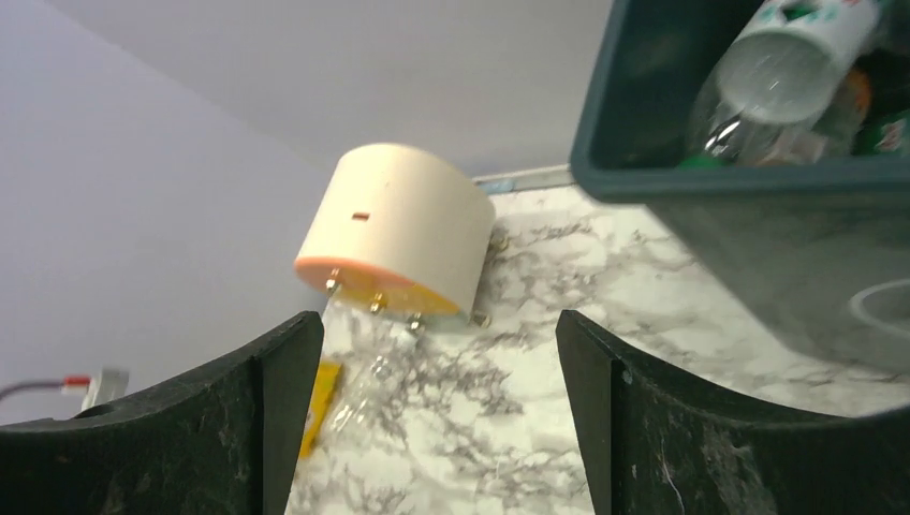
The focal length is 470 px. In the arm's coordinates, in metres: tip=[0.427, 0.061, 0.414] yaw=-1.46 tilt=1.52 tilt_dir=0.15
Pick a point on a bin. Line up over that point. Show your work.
Bin: pixel (794, 231)
Where the gripper would land: (741, 486)
Gap right in the image ≈ 0.103 m
Gap up in the image ≈ 0.052 m
Image right, in the arm's axes = (cos(yaw), sin(yaw)) = (cos(-1.46), sin(-1.46)) = (0.111, -0.994)
Image up, in the arm's axes = (-sin(yaw), cos(yaw)) = (0.994, 0.111)
Move = gap right * image right + gap up * image up = 0.103 * (0.111, -0.994) + 0.052 * (0.994, 0.111) = (0.063, -0.097) m
New position = tip + move = (0.427, 0.061) + (0.063, -0.097) = (0.490, -0.036) m
Distance to move = sqrt(0.063^2 + (-0.097)^2) = 0.116 m
Lined up already (within 0.02 m)? 0.116 >= 0.02, so no
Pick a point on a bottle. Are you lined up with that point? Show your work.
Bottle: pixel (781, 69)
Where the gripper would land: (741, 486)
Gap right in the image ≈ 0.138 m
Gap up in the image ≈ 0.163 m
Image right, in the arm's axes = (cos(yaw), sin(yaw)) = (cos(-1.46), sin(-1.46)) = (0.111, -0.994)
Image up, in the arm's axes = (-sin(yaw), cos(yaw)) = (0.994, 0.111)
Move = gap right * image right + gap up * image up = 0.138 * (0.111, -0.994) + 0.163 * (0.994, 0.111) = (0.177, -0.119) m
New position = tip + move = (0.427, 0.061) + (0.177, -0.119) = (0.604, -0.058) m
Distance to move = sqrt(0.177^2 + (-0.119)^2) = 0.213 m
Lined up (within 0.02 m)? 0.213 >= 0.02, so no
